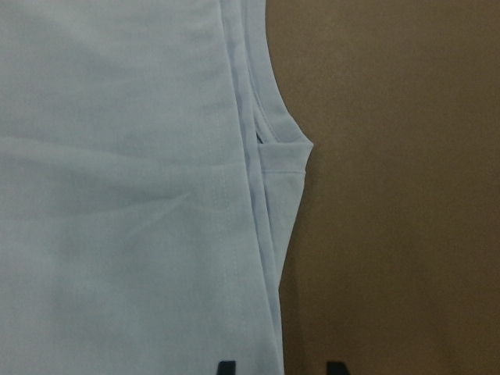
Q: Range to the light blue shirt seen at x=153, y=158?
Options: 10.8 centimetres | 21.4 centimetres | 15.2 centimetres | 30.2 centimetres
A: 21.4 centimetres
